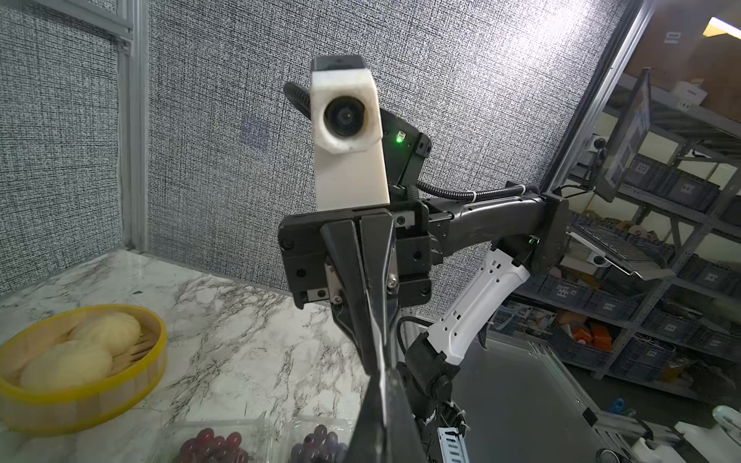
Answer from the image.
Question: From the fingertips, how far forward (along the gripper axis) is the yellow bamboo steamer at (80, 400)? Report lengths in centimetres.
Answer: 12.9 centimetres.

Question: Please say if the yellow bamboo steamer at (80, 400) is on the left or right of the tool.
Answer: From what I can see, left.

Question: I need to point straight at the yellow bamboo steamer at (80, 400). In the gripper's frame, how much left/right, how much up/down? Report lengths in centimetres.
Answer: The gripper should go 35.4 centimetres left and 21.2 centimetres down.

